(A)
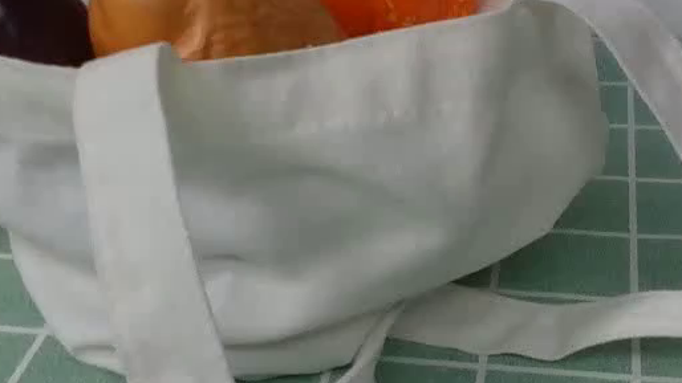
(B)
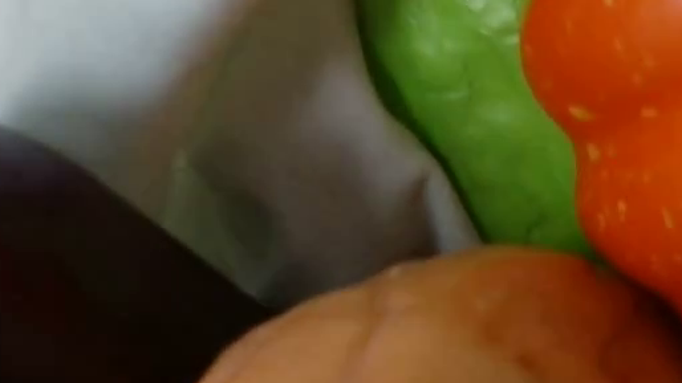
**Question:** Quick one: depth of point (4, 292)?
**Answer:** Estimated at 4.7 in.

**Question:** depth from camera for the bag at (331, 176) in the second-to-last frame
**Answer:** That's 12.3 in.

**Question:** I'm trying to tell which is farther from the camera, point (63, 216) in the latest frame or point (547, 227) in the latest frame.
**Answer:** Point (547, 227) in the latest frame sits farther back.

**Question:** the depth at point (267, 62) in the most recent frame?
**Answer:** I'd say 6.6 in.

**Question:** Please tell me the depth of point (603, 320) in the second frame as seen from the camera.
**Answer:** The depth is 4.6 in.

